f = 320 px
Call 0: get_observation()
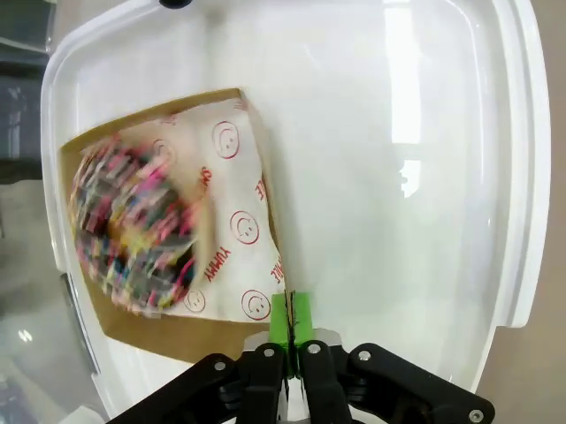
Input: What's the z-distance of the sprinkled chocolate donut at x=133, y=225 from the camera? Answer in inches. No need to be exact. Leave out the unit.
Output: 5
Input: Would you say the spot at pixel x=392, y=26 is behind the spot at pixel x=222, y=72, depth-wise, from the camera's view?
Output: No.
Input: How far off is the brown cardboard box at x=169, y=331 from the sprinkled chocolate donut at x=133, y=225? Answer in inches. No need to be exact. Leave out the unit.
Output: 3
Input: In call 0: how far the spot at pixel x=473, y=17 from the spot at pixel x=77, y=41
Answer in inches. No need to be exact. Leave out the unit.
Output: 9
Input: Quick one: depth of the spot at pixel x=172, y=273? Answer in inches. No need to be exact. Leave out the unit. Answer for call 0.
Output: 5
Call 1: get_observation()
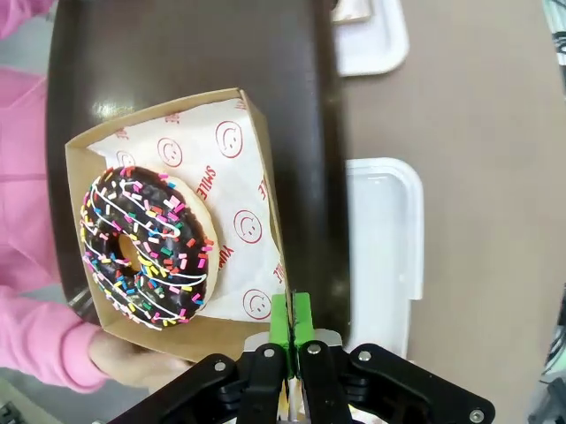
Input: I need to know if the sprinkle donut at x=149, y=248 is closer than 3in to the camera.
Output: No.
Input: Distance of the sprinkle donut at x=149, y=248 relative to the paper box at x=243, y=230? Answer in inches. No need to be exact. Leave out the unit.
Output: 2
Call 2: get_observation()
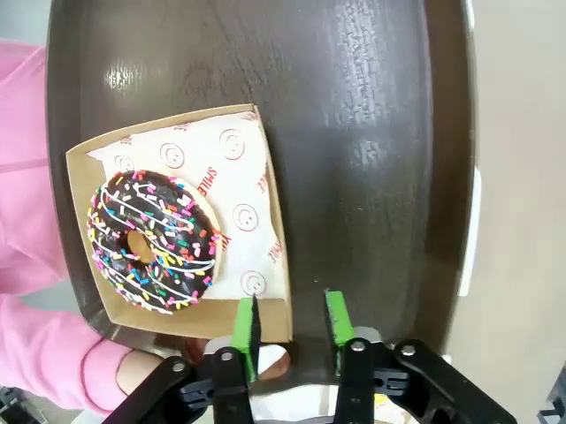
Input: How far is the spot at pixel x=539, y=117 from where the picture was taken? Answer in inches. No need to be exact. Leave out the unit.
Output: 11
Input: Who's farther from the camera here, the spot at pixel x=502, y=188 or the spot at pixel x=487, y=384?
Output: spot at pixel x=487, y=384
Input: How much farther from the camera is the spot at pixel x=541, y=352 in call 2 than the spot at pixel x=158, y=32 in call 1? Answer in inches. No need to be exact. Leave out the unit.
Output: 5
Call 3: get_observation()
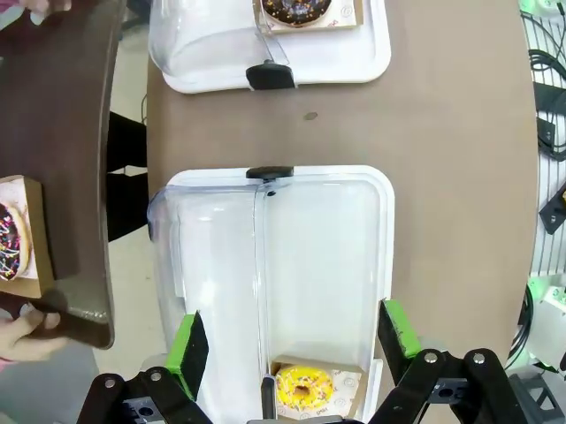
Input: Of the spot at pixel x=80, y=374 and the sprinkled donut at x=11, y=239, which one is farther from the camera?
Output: spot at pixel x=80, y=374
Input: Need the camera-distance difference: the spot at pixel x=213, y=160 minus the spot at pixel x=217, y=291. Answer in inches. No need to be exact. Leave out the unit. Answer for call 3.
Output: 7
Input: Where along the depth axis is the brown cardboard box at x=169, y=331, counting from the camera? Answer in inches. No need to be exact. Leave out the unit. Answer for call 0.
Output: 7
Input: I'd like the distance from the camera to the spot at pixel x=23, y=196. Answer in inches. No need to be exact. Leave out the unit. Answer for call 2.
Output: 12
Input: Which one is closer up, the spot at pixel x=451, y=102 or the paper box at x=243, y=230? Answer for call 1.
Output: paper box at x=243, y=230
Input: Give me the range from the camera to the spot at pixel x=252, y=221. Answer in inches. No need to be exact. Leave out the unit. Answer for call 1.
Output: 7
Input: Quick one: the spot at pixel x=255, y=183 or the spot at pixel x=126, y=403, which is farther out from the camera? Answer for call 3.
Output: spot at pixel x=255, y=183
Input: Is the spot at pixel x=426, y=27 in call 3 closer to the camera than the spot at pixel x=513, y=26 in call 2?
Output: No.
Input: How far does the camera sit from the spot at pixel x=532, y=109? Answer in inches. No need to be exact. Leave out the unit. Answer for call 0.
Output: 4
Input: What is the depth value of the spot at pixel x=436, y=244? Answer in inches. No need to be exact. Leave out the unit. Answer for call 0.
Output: 5
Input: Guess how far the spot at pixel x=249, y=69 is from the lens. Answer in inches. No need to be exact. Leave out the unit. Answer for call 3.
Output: 13
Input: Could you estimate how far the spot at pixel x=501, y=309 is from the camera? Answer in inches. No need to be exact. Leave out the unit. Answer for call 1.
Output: 15
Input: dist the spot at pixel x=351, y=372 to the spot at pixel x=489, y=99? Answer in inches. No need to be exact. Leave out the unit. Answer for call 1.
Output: 16
